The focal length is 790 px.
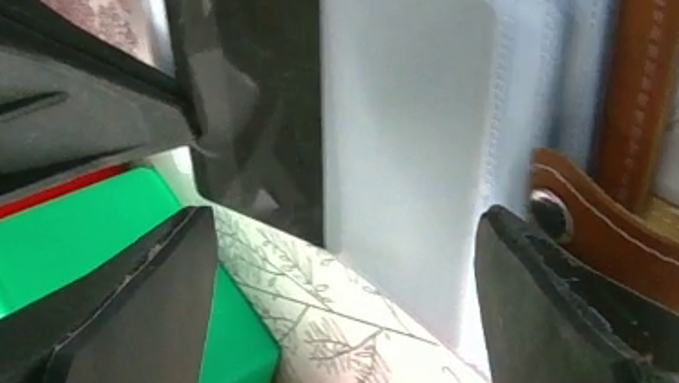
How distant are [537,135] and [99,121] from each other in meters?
0.129

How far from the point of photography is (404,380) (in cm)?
23.1

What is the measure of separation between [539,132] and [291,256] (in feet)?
0.448

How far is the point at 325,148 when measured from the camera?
192 mm

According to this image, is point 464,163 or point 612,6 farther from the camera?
point 464,163

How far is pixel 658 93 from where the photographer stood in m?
0.124

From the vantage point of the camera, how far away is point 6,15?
0.210 m

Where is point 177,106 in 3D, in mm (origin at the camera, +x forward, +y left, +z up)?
(214, 44, 23)

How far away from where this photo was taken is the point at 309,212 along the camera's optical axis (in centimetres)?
21.0

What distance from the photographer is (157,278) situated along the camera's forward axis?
10.7 centimetres

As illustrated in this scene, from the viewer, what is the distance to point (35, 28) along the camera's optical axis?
210 mm

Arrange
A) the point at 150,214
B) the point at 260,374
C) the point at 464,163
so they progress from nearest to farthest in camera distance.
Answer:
the point at 464,163 < the point at 260,374 < the point at 150,214

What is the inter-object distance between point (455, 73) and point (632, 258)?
4.6 centimetres

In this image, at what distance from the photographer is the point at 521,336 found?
11.3 cm

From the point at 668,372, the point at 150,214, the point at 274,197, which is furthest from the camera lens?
the point at 150,214

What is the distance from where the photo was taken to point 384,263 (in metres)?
0.193

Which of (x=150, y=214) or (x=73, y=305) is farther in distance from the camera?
(x=150, y=214)

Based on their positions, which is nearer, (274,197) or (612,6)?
(612,6)

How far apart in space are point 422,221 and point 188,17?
0.083 metres

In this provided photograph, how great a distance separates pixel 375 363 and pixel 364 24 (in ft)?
0.385

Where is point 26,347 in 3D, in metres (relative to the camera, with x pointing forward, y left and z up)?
(0.082, 0.032, -0.016)

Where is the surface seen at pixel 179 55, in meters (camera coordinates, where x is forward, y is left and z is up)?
(0.214, 0.044, 0.037)

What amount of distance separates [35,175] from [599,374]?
18.6cm
